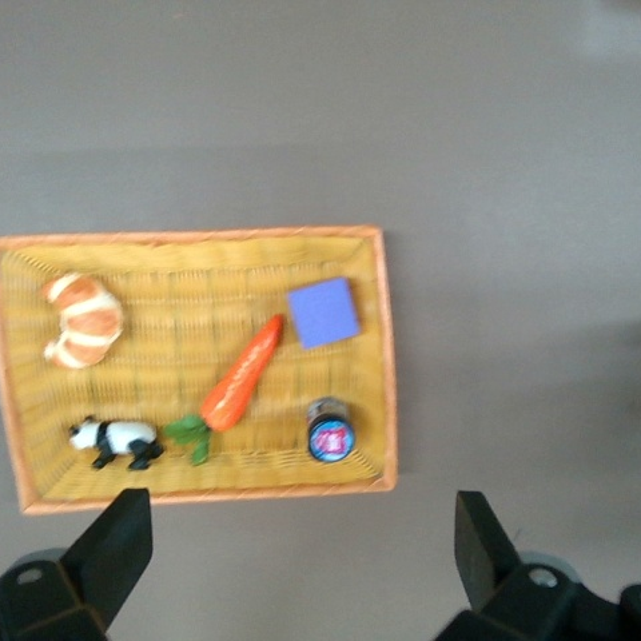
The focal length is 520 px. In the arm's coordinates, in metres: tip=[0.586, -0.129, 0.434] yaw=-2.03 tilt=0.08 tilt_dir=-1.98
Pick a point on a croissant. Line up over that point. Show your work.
Croissant: pixel (92, 317)
Where the gripper would land: (295, 350)
Error right in the image ≈ -0.206 m
Error up in the image ≈ 0.046 m
Image right, in the arm's axes = (cos(yaw), sin(yaw)) = (cos(-2.03), sin(-2.03)) = (-0.443, -0.896)
Image up, in the arm's axes = (-sin(yaw), cos(yaw)) = (0.896, -0.443)
Move = error right · image right + error up · image up = -0.206 · (-0.443, -0.896) + 0.046 · (0.896, -0.443) = (0.132, 0.164) m
New position = tip + move = (0.586, -0.129) + (0.132, 0.164) = (0.718, 0.035) m
Distance to move = √(0.132² + 0.164²) = 0.211 m
Lined up already (within 0.02 m)? 0.211 ≥ 0.02, so no
